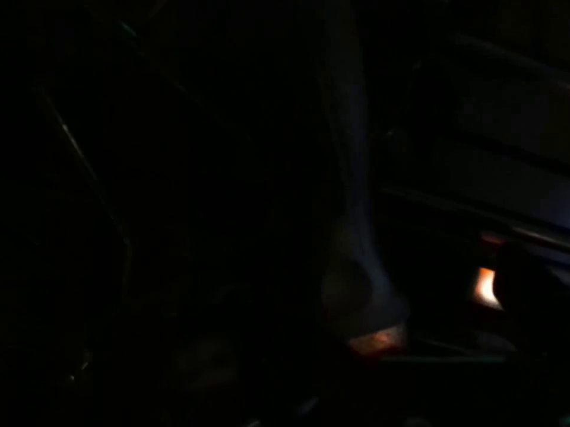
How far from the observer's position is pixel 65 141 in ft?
0.50

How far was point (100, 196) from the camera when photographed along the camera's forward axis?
0.16m

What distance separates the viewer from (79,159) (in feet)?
0.51

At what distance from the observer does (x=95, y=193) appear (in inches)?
6.39

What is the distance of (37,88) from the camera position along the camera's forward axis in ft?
0.47

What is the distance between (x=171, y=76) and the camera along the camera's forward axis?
0.14 metres

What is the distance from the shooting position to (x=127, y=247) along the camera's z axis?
0.17 metres

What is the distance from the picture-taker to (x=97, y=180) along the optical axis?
0.16 m

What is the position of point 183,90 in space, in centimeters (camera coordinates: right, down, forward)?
(-3.2, -3.9, 14.0)

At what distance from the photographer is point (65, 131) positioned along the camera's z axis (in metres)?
0.15
